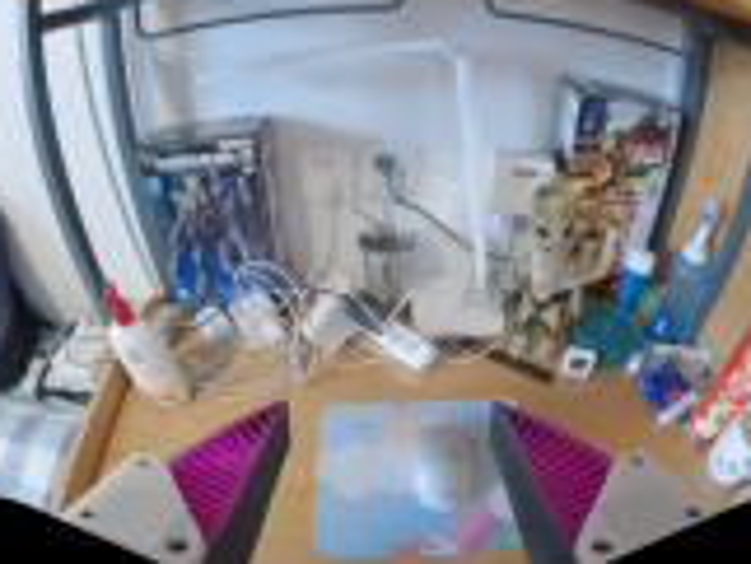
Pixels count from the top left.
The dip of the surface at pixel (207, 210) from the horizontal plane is 90 deg.
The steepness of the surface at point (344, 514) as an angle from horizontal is 0 deg.
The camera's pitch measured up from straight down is 51 deg.
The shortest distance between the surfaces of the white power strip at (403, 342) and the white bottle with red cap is 26.1 cm.
